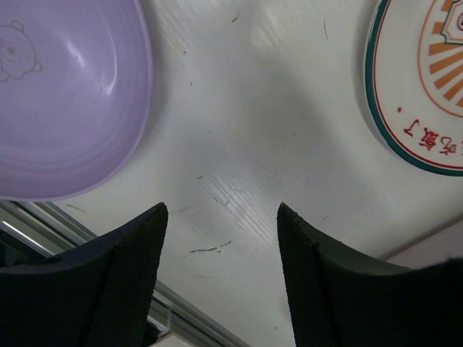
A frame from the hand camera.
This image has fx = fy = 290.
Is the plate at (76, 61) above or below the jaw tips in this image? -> above
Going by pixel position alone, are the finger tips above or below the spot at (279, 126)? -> below
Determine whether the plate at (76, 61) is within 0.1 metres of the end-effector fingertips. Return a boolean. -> false
